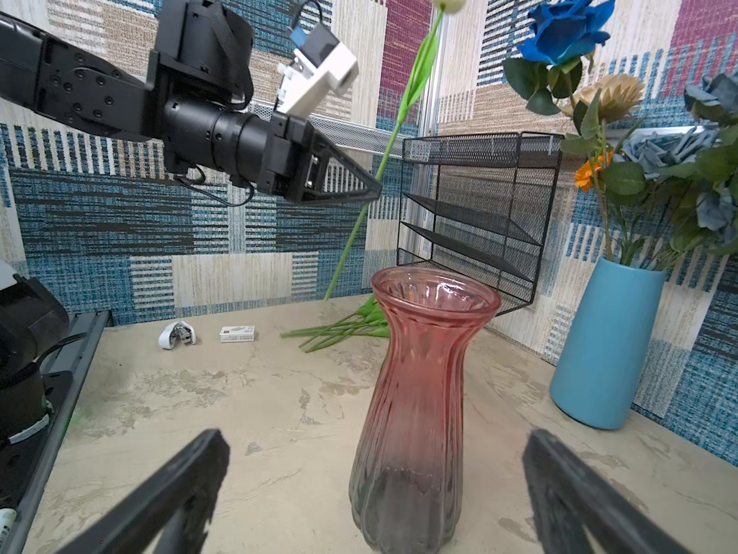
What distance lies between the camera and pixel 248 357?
525 millimetres

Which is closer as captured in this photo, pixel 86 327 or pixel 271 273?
pixel 86 327

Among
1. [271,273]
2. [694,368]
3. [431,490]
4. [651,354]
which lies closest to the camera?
[431,490]

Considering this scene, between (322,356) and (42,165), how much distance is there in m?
0.563

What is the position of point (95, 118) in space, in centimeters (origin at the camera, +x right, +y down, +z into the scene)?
(-21.8, -11.8, 25.1)

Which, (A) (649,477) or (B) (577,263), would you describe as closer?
(A) (649,477)

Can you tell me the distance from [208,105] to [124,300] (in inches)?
21.28

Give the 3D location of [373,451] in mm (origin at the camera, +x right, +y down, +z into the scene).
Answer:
(4, 135, 261)

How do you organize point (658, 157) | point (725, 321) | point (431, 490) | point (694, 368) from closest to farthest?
1. point (431, 490)
2. point (658, 157)
3. point (725, 321)
4. point (694, 368)

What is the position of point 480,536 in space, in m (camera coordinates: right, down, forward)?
(0.104, 0.225, 0.290)

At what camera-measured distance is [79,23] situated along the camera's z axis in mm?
512

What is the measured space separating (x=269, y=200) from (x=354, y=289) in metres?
0.332

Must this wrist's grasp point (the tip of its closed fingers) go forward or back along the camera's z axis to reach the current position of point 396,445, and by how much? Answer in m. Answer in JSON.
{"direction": "forward", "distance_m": 0.151}

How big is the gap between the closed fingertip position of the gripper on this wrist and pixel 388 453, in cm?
17.6

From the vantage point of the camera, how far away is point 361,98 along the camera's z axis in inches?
30.45

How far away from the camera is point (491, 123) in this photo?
0.709 metres

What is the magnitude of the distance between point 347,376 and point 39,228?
591 mm

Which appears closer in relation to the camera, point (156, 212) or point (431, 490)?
point (431, 490)

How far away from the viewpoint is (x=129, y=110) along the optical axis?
0.839ft

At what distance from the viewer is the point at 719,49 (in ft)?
1.316

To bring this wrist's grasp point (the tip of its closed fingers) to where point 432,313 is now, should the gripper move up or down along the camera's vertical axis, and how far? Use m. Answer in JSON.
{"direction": "up", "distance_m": 0.027}

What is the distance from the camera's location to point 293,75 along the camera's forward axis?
0.287 metres

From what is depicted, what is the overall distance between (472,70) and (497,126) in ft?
0.518

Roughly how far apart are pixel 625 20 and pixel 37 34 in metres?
0.732

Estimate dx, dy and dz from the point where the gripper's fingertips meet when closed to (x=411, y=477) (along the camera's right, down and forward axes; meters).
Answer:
(0.033, 0.098, 0.152)

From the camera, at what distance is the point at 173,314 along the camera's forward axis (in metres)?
0.696

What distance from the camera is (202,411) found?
15.99 inches
